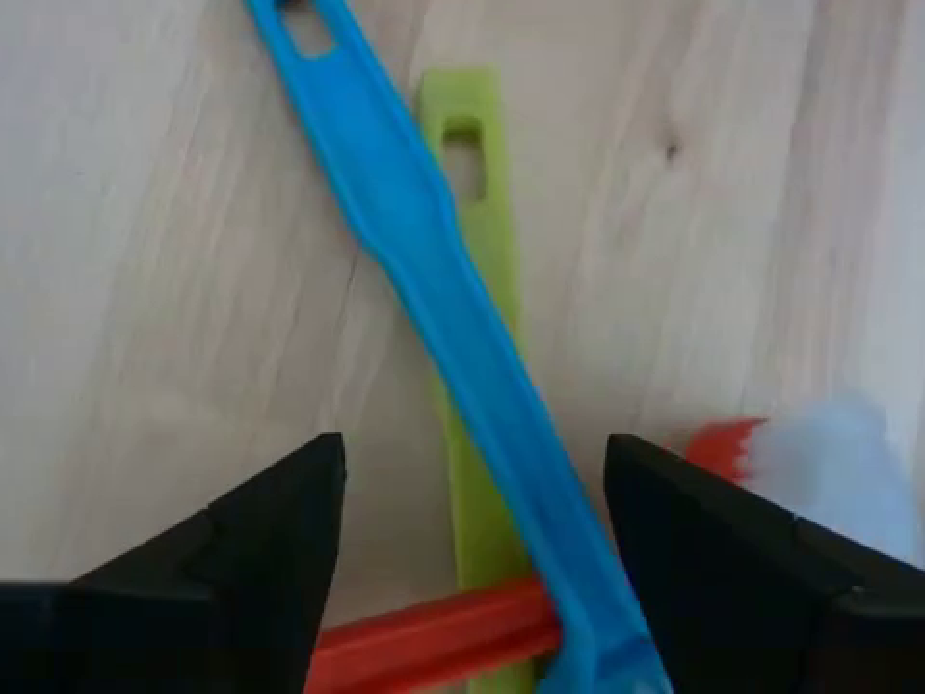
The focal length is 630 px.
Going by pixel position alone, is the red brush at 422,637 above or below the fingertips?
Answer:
In the photo, the red brush at 422,637 is below the fingertips.
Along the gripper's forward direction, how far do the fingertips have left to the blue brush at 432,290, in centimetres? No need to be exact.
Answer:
3 cm.
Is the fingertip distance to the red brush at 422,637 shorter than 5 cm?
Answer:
Yes.
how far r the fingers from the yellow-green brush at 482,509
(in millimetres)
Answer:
24 mm, roughly.
